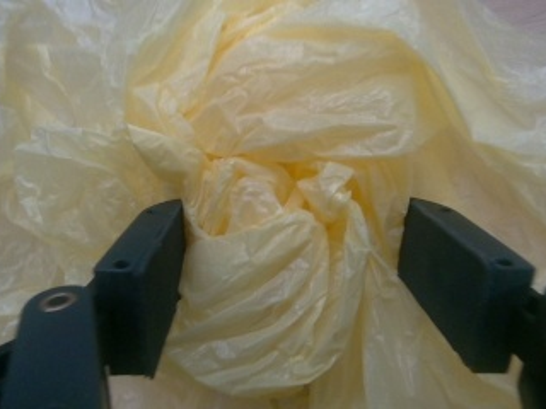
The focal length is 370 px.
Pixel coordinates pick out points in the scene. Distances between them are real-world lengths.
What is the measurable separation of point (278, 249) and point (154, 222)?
3.1 cm

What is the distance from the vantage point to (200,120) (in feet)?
0.36

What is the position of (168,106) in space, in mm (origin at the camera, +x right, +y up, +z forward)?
(-33, 31, 116)

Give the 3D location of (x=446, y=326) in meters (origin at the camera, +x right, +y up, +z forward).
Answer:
(0.038, -0.027, 0.083)

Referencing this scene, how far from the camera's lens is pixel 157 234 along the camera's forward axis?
0.08 metres

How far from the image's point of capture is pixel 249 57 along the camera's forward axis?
0.11 metres

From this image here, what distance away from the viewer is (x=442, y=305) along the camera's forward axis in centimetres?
8.4

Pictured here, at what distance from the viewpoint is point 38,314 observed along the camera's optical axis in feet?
0.19

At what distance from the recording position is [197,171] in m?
0.10

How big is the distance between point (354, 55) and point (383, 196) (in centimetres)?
4.2

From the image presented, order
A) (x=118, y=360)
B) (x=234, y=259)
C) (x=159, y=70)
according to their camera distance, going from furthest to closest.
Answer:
(x=159, y=70)
(x=234, y=259)
(x=118, y=360)

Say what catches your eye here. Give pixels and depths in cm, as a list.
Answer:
- bag (270, 128): 10.2 cm

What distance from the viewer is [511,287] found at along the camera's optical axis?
0.07m

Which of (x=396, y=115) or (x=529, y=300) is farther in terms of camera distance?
(x=396, y=115)

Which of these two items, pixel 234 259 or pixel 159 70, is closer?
pixel 234 259

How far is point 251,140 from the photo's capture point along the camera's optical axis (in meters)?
0.10

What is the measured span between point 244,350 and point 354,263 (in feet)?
0.12

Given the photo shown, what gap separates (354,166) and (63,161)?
9.4 cm
